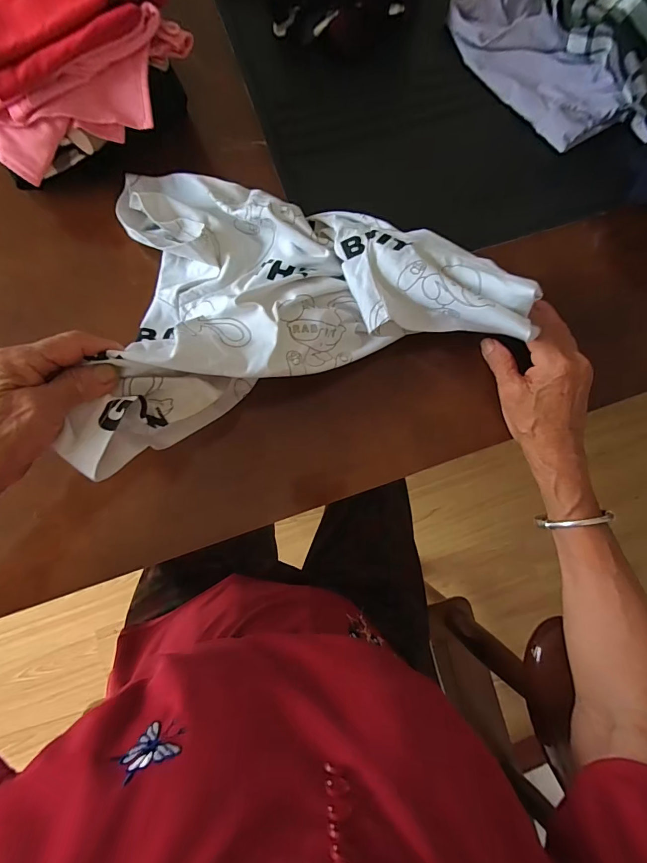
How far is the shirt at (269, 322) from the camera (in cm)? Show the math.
Endpoints: (56, 450), (541, 292)
Real size: about 41.7 cm
Apparent size = sqrt((541 - 56)^2 + (450 - 292)^2) = 510 px
Focal length: about 400 px
Distance = focal length * real size / apparent size = 400 * 41.7 / 510 = 32.7 cm
